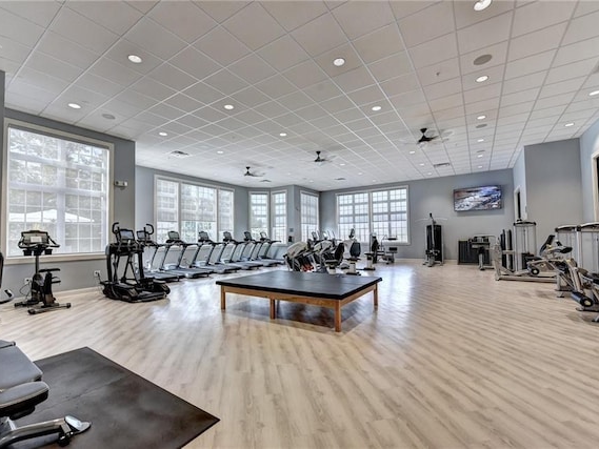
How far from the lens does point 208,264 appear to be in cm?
1017

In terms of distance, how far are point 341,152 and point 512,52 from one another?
4.75 meters

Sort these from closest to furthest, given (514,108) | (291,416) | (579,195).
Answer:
(291,416) < (514,108) < (579,195)

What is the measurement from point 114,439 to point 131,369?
978mm

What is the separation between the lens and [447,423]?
5.93 feet

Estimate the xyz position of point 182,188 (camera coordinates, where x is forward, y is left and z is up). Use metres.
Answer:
(10.36, 4.29, 1.31)

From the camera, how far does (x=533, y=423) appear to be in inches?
71.3

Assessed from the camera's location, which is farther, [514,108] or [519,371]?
[514,108]

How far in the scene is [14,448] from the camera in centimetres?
163

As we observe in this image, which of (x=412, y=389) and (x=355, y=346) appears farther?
(x=355, y=346)

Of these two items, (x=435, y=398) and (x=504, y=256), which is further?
(x=504, y=256)

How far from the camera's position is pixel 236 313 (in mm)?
4388

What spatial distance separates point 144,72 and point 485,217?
12.1m

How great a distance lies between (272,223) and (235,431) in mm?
11750

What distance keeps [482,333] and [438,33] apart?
3568mm

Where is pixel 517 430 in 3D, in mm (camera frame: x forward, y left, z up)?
(1741, -1319, -1252)

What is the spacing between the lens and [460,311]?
4382 mm

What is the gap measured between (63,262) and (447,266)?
11.5 meters

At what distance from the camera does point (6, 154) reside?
5.10 m

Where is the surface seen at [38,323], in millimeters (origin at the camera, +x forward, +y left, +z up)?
(3972, 3686, -1395)

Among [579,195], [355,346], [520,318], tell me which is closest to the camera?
[355,346]

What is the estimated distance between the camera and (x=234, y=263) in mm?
10770

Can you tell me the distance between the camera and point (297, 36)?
3.32 meters
